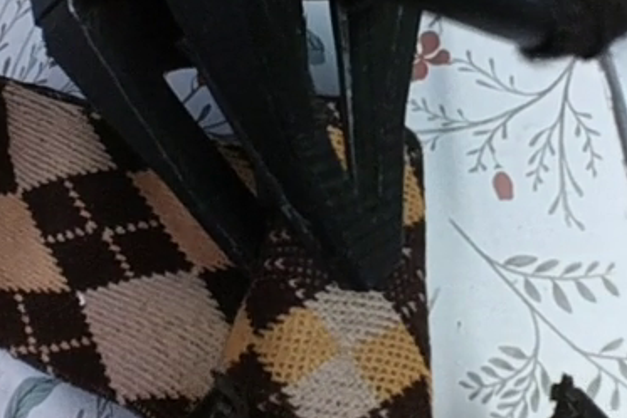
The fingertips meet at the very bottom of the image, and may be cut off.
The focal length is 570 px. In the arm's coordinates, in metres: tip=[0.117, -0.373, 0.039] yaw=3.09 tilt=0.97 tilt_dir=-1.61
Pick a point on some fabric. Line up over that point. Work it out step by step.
Fabric: pixel (22, 219)
Where the gripper would land: (395, 416)
Gap right in the picture ≈ -0.103 m
Gap up in the picture ≈ 0.043 m
Picture right, in the arm's axes = (cos(yaw), sin(yaw)) = (cos(3.09), sin(3.09)) = (-0.999, 0.052)
Picture up, in the arm's axes = (-sin(yaw), cos(yaw)) = (-0.052, -0.999)
Move = gap right × picture right + gap up × picture up = -0.103 × (-0.999, 0.052) + 0.043 × (-0.052, -0.999) = (0.101, -0.048) m
Target = tip + move = (0.117, -0.373) + (0.101, -0.048) = (0.218, -0.421) m
Length of the move = √(0.101² + (-0.048)²) = 0.112 m
Already lined up (within 0.02 m)? 0.112 ≥ 0.02, so no
